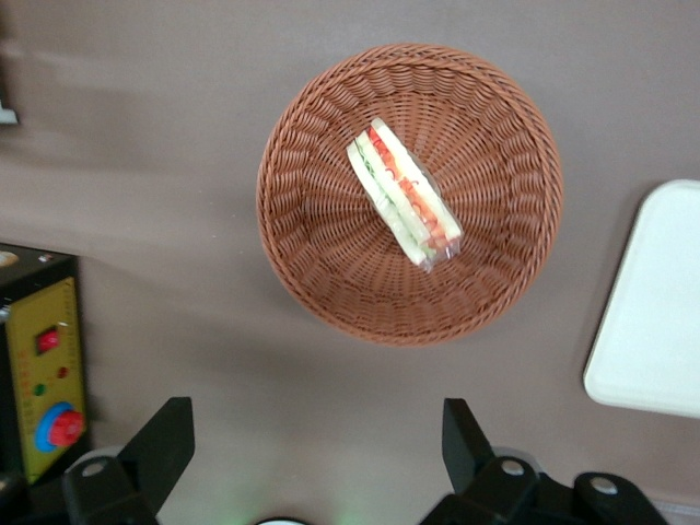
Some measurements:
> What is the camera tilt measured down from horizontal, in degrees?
72°.
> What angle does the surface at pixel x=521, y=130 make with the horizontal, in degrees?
66°.
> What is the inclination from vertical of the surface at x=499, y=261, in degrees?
30°.
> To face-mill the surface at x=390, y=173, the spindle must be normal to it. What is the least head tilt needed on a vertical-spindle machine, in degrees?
42°.
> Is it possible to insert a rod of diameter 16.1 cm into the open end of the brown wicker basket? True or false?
True.
